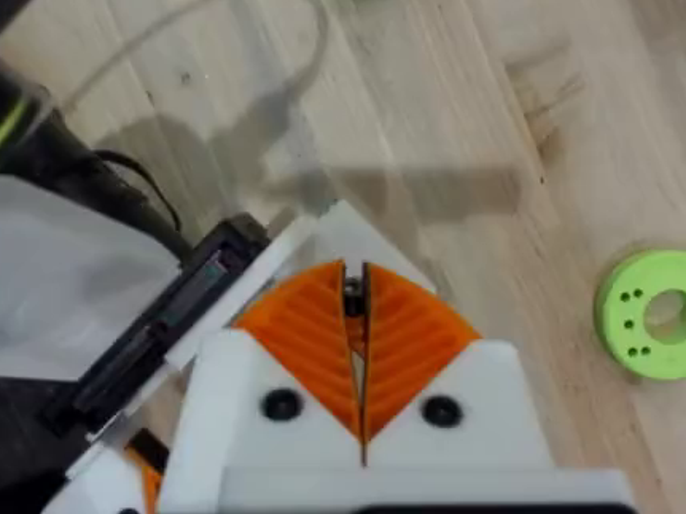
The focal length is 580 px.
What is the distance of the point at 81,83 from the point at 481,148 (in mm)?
270

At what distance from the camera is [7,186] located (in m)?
0.151

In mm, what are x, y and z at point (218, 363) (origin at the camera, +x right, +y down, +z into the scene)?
(-31, 27, 147)

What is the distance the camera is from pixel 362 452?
0.117m

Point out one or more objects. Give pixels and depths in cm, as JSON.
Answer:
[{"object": "table", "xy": [505, 257], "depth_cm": 40.0}]

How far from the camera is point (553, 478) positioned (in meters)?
0.106

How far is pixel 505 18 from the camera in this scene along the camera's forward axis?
0.382m

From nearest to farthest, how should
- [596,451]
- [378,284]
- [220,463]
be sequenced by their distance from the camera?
[220,463]
[378,284]
[596,451]

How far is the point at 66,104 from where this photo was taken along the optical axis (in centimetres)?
39.0

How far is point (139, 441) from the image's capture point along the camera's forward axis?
0.802ft

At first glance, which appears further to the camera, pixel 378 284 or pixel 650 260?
pixel 650 260

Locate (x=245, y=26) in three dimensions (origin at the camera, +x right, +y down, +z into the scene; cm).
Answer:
(-6.4, -15.3, 38.3)

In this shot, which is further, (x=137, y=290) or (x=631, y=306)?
(x=631, y=306)

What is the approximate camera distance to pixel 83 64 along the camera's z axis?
1.269 feet

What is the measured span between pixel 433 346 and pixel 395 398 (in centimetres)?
2.4

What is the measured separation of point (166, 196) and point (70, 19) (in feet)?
0.428

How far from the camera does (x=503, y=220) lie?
39.7 centimetres

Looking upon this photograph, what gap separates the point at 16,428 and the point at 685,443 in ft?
4.244
